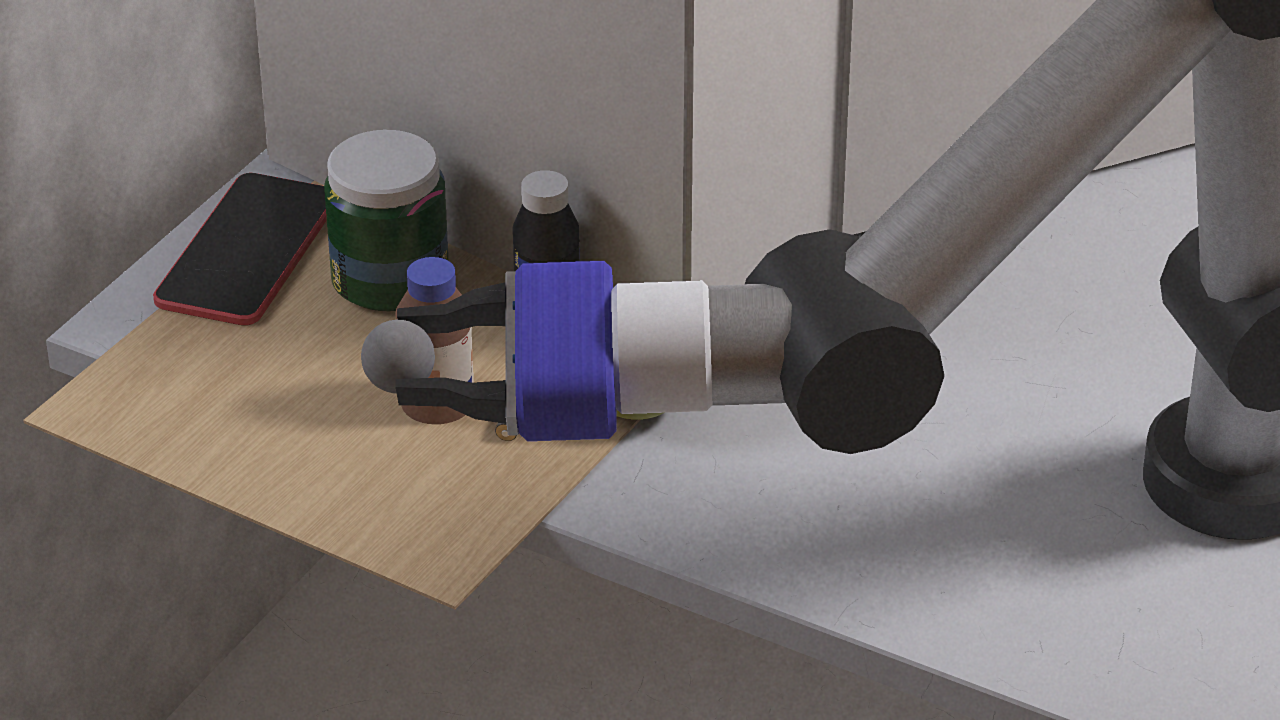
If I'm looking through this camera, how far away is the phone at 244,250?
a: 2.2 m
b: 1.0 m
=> a
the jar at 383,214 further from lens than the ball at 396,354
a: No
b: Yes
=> b
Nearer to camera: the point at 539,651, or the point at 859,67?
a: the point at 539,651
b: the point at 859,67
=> b
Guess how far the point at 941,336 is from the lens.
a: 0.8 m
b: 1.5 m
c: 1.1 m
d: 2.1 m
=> d
